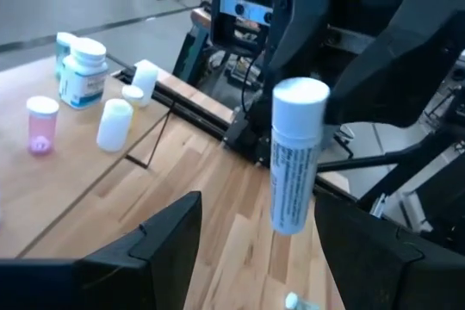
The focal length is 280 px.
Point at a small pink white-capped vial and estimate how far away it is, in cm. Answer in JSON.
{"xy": [42, 107], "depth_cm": 27.5}
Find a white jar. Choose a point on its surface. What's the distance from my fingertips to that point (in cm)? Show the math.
Where the fingertips would meet: pixel (264, 206), depth ≈ 11.0 cm
White jar: pixel (84, 73), depth ≈ 35.3 cm
Forward = object depth − fingertip depth = 35.3 − 11.0 = 24.3 cm
Right of the fingertips ≈ -20.6 cm
Down from the fingertips ≈ -12.6 cm
Straight-line distance = √(forward² + right² + down²) = √(24.3² + (-20.6)² + (-12.6)²) = 34.3 cm
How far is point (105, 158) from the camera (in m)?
0.343
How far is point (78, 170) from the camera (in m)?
0.313
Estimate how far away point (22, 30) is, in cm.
208.6
